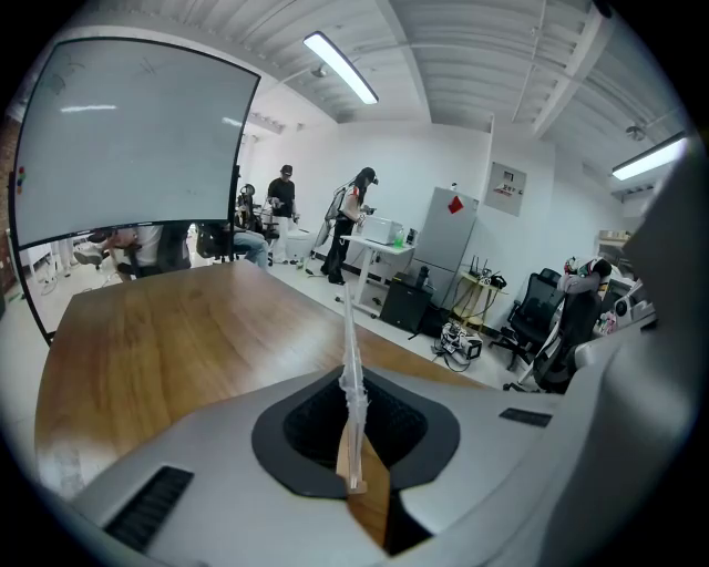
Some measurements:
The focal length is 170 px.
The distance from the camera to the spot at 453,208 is 1.61 m.
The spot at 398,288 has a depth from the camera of 1.64 m.
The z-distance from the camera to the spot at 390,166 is 2.36 m.
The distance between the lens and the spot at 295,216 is 2.79 m.
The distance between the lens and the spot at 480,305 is 1.97 m.
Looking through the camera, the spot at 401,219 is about 2.47 m away.
